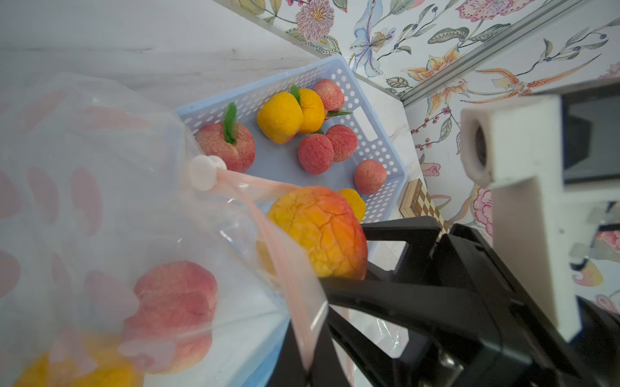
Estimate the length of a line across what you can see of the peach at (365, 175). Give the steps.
Real span ≈ 5.7 cm
Opposite edges: (355, 170), (383, 184)
Span in the image = sqrt((383 - 355)^2 + (184 - 170)^2) = 31 px
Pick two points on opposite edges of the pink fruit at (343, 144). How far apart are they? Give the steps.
Real span ≈ 5.6 cm
Opposite edges: (338, 125), (347, 158)
Span in the image = sqrt((347 - 338)^2 + (158 - 125)^2) = 34 px
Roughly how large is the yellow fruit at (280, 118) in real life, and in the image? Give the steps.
Real span ≈ 5.9 cm
Opposite edges: (265, 134), (297, 102)
Span in the image = sqrt((297 - 265)^2 + (134 - 102)^2) = 45 px
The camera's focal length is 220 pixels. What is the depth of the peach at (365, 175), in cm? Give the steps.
Depth = focal length * real span / span in the image = 220 * 5.7 / 31 = 40.5 cm
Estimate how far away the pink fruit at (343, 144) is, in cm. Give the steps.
Depth = focal length * real span / span in the image = 220 * 5.6 / 34 = 36.2 cm
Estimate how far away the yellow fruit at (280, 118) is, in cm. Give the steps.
Depth = focal length * real span / span in the image = 220 * 5.9 / 45 = 28.8 cm
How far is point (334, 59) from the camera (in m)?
0.370
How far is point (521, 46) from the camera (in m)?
0.576
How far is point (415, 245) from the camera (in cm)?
13.6
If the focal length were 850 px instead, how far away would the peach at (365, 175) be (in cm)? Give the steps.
Depth = focal length * real span / span in the image = 850 * 5.7 / 31 = 156.3 cm
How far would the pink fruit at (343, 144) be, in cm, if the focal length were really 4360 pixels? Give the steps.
Depth = focal length * real span / span in the image = 4360 * 5.6 / 34 = 718.1 cm
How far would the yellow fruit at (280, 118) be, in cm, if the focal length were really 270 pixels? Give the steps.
Depth = focal length * real span / span in the image = 270 * 5.9 / 45 = 35.4 cm
